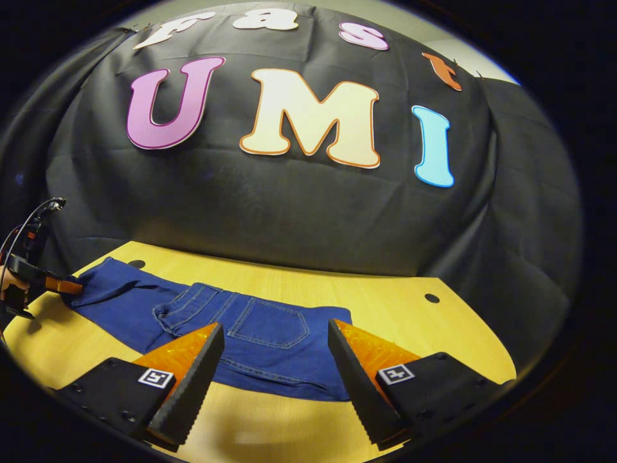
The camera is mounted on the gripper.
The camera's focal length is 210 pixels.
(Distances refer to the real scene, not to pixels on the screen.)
[request] Straight-line distance, point (413, 182) to point (209, 223)? Roughly is fine. Use a full sentence.
[reply] Measured point to point, point (413, 182) and point (209, 223) are 63 cm apart.
[request] Could you check if point (271, 175) is closer to the camera than 100 cm?
[reply] Yes
[request] Is it the case that point (364, 175) is closer to the camera than point (205, 132)?
[reply] No
